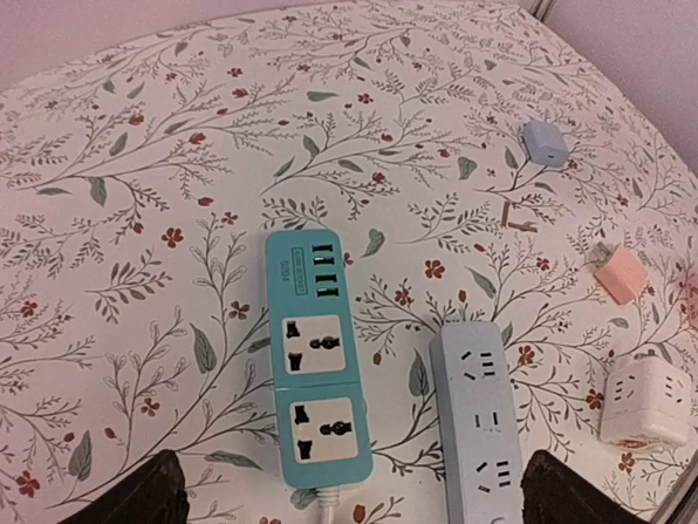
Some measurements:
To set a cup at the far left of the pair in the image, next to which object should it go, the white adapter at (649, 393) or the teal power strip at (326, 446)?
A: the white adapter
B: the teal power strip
B

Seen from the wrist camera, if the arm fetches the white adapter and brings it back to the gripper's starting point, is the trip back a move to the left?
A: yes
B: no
A

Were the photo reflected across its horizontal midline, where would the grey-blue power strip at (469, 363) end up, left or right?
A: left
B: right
B

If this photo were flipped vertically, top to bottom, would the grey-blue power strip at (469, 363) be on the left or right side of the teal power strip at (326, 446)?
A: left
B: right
B

